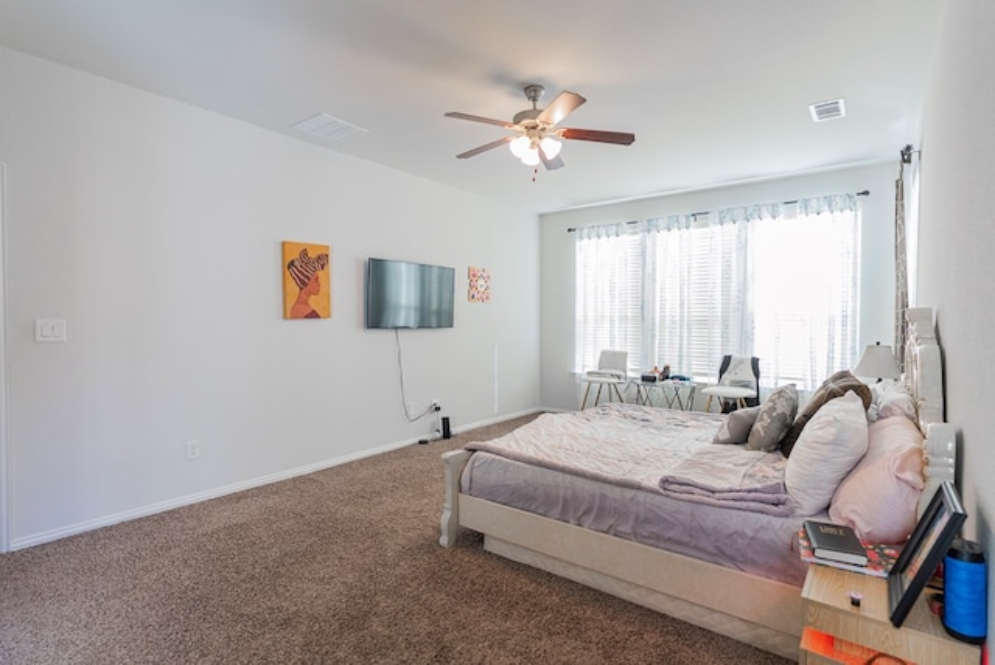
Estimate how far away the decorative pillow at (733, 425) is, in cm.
287.9
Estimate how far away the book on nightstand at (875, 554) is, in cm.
154.3
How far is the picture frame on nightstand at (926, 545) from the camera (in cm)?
126.7
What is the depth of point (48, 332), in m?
2.855
